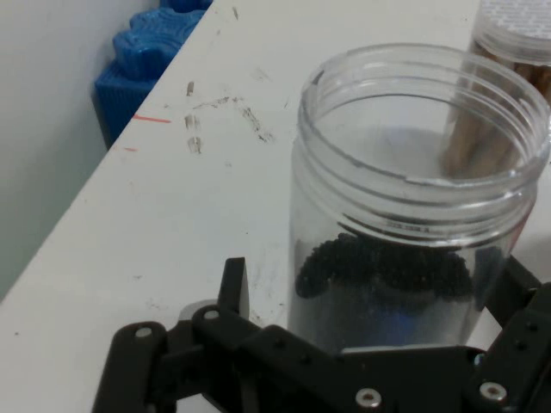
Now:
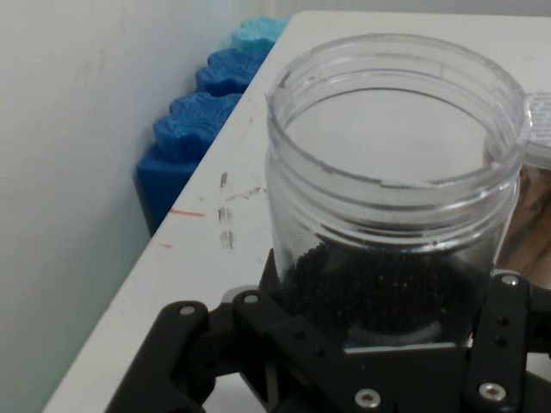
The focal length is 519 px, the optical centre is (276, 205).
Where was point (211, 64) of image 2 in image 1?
out of view
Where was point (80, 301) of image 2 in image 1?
[36, 219]
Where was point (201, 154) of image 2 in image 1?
[163, 68]
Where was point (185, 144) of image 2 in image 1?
[147, 58]
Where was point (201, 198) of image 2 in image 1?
[166, 105]
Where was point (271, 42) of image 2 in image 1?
out of view
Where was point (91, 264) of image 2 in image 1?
[48, 182]
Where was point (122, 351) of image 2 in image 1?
[85, 248]
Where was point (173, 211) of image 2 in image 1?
[137, 117]
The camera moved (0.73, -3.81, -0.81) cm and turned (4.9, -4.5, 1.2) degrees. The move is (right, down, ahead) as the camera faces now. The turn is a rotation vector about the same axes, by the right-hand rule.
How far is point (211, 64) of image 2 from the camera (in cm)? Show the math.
Match in image 1: out of view, so can't triangulate
Depth by eye ≈ 78.0 cm
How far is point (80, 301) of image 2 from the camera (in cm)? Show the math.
Match in image 1: (36, 219)
Lens distortion: small
With the camera's turn undone = (36, 219) rotated by (-4.9, 4.5, -1.2) degrees = (83, 267)
Disparity in y = 267 - 301 = -34 px
Pixels from centre = 267 - 205 = 62 px
Depth = (focal length × move down - pixels from centre × move ahead) / disparity = (519 × (-3.81) - 62 × (-0.81)) / (-34) = (-1977.39 - (-50.22)) / (-34) = -1927.17 / (-34) = 56.7 cm
